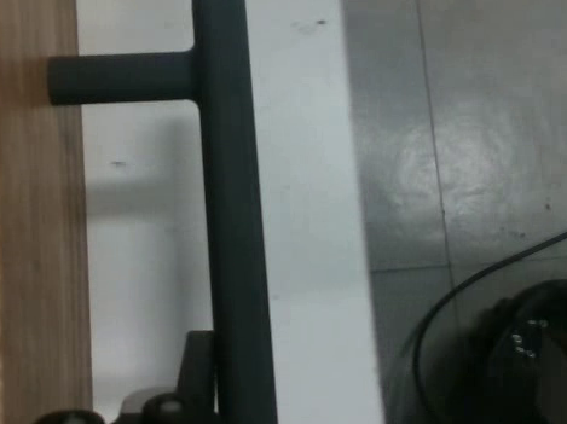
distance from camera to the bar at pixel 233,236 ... 176mm
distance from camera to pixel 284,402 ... 274mm
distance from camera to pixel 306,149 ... 294mm
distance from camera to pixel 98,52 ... 295mm
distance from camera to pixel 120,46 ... 296mm
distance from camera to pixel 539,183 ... 989mm
